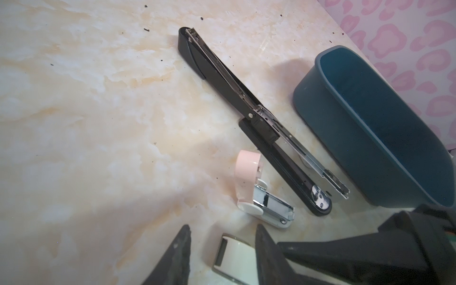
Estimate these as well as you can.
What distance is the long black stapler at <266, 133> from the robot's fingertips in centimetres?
13.1
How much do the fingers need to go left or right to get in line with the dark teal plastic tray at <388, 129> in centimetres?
right 31.2
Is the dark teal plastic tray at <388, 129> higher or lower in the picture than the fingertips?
higher
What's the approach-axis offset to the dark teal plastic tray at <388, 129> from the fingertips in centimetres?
20.8
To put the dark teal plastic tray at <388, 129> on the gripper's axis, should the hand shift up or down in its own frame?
down
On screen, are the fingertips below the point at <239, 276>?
no
